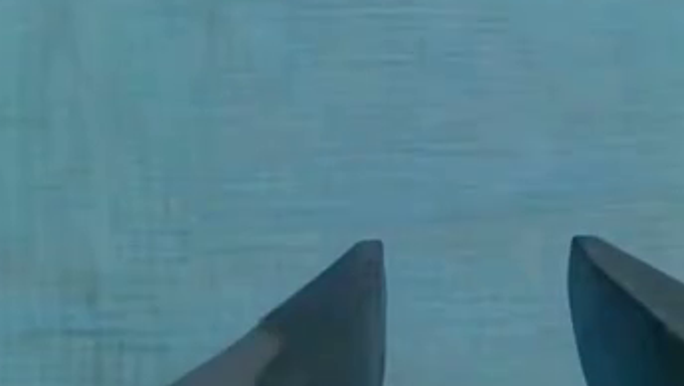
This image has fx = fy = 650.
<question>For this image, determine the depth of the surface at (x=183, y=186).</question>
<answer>21.1 centimetres</answer>
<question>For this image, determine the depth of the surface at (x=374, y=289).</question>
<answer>8.9 centimetres</answer>
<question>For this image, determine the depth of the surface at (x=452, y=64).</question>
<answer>22.4 centimetres</answer>
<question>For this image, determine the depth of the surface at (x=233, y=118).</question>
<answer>21.5 centimetres</answer>
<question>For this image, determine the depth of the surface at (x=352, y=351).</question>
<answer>7.5 centimetres</answer>
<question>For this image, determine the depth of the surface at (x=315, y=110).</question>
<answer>21.7 centimetres</answer>
